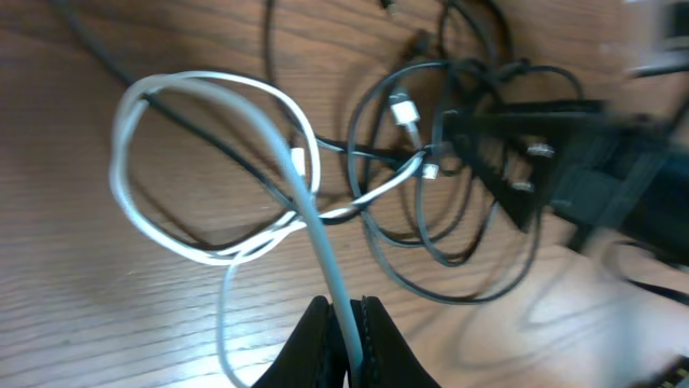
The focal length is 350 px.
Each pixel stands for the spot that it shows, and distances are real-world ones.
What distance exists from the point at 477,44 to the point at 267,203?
8.95 inches

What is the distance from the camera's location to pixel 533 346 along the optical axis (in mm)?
334

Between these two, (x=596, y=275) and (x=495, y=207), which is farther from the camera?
(x=596, y=275)

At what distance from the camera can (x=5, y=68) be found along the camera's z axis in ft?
0.498

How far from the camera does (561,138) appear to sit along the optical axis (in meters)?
0.162

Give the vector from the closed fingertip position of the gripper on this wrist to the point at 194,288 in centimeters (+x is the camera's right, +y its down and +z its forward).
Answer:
(-8.2, 1.7, 9.3)

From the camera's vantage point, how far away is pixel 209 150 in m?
0.193

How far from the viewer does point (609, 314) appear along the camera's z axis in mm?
404

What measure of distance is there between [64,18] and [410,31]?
21.1 cm

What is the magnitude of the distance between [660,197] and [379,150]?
15.5cm

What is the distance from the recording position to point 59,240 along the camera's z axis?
16.0cm

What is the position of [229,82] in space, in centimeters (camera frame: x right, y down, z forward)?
(-6.7, -6.4, 19.8)

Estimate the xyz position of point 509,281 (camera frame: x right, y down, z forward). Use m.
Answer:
(0.148, 0.079, 0.317)

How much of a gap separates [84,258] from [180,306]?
0.167 feet

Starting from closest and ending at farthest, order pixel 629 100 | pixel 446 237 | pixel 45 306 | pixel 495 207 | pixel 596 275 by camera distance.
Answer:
pixel 45 306
pixel 446 237
pixel 495 207
pixel 596 275
pixel 629 100

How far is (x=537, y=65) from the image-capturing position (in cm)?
34.1

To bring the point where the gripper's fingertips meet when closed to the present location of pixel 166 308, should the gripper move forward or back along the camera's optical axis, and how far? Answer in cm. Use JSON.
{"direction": "forward", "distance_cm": 8.6}

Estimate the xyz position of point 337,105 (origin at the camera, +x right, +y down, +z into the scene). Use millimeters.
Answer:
(-7, -59, 232)

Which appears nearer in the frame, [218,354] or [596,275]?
[218,354]

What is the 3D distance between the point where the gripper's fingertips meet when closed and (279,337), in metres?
0.133

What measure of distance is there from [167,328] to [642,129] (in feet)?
0.820

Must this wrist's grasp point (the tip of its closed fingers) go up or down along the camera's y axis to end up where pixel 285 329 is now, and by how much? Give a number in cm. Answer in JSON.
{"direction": "down", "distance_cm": 4.8}

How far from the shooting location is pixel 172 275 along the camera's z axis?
0.600 ft

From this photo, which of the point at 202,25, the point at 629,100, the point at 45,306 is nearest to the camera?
the point at 45,306

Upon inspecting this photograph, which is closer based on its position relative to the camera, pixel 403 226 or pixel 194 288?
pixel 194 288

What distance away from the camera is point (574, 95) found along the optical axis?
37.3 cm

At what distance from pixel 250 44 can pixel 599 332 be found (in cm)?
46.2
